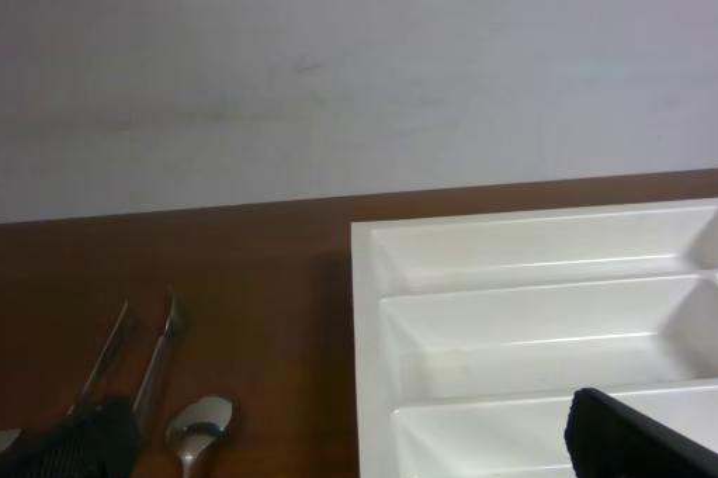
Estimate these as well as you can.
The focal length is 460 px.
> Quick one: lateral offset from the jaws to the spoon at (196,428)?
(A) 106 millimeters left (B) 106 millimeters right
(A)
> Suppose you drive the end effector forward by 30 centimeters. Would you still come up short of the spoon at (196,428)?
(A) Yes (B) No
(B)
